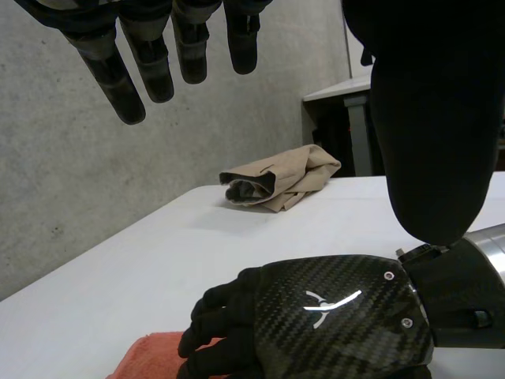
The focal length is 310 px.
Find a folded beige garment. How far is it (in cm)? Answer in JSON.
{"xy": [276, 178], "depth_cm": 60.9}
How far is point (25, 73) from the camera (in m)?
0.610
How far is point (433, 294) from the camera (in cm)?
18.6
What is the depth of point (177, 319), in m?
0.395
